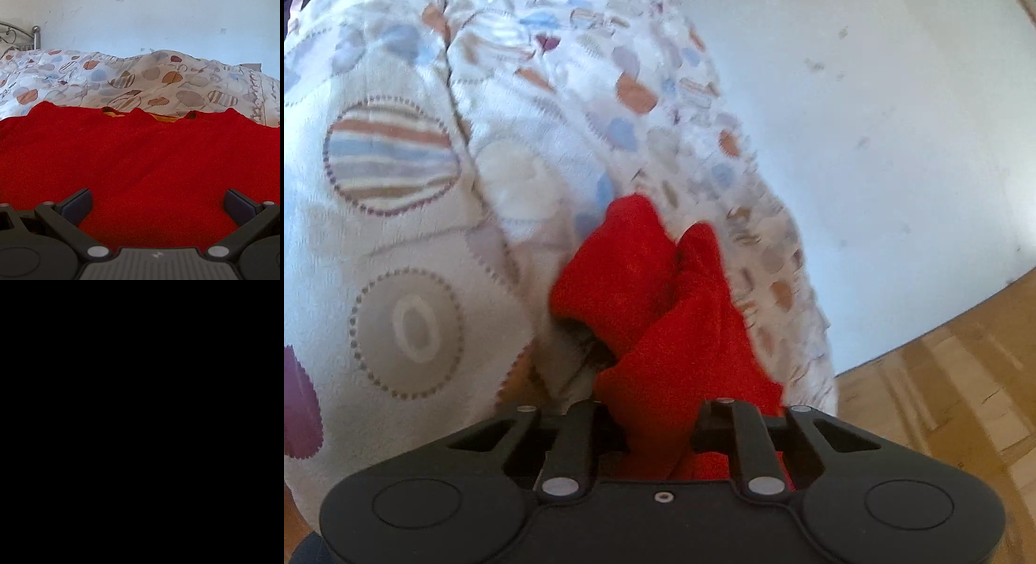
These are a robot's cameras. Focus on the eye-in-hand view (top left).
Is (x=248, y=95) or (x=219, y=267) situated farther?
(x=248, y=95)

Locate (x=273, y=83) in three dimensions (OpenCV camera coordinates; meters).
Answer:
(0.459, -0.199, 0.582)

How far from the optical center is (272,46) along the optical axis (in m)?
1.166

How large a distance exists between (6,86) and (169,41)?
3.923 ft

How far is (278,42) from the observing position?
3.725 feet

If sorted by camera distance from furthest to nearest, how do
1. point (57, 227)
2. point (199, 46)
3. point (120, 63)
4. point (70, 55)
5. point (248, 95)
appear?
point (199, 46), point (70, 55), point (120, 63), point (248, 95), point (57, 227)

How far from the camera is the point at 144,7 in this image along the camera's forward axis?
1.370 meters

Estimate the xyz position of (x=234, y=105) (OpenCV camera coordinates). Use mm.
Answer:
(231, -86, 463)

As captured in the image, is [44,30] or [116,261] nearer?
[116,261]

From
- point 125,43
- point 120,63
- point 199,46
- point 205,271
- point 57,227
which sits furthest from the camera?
point 125,43

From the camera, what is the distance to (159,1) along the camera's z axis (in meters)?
1.313

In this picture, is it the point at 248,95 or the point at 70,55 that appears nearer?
the point at 248,95

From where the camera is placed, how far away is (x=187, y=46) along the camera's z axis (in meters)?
1.393

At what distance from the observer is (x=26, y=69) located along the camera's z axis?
2.297ft

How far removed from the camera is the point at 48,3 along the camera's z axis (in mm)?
1567

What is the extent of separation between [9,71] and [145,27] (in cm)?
108.3

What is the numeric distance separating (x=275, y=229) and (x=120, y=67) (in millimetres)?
680

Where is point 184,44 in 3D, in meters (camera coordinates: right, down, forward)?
(0.316, -0.723, 1.396)

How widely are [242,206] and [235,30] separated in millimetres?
1539

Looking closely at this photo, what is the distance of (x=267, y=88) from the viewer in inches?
21.03

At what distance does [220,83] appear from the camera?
575mm

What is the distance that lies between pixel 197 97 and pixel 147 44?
118.5 centimetres

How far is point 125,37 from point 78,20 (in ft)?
1.659
